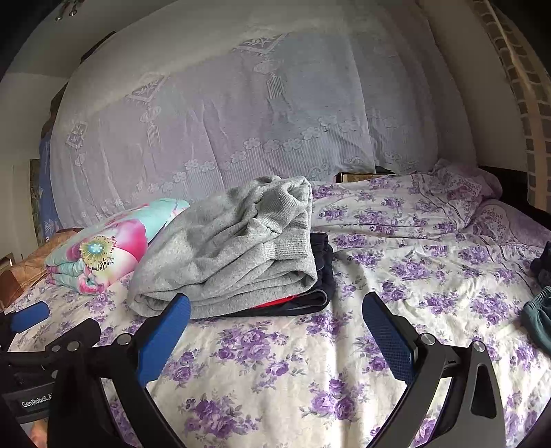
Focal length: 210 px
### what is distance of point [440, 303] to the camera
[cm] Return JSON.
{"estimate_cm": 20}

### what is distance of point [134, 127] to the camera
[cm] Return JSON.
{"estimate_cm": 58}

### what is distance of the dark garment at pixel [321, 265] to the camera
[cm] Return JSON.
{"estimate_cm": 28}

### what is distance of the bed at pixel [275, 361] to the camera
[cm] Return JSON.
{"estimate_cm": 18}

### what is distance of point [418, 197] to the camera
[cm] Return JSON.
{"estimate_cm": 45}

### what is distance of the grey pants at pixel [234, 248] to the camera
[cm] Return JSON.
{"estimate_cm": 20}

